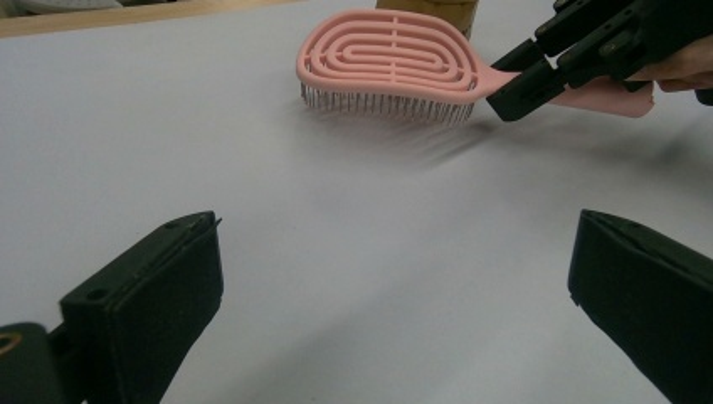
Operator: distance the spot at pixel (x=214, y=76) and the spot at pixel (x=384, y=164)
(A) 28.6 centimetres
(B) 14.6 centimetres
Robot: B
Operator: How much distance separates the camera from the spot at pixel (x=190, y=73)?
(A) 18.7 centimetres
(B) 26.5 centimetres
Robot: B
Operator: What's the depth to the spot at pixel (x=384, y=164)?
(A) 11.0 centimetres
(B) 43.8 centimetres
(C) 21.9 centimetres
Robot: C
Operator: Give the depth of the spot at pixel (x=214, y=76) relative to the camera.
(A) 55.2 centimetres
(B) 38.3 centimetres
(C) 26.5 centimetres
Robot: C
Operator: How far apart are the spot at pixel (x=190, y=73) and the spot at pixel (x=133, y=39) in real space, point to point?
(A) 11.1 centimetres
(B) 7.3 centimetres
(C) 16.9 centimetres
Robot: B
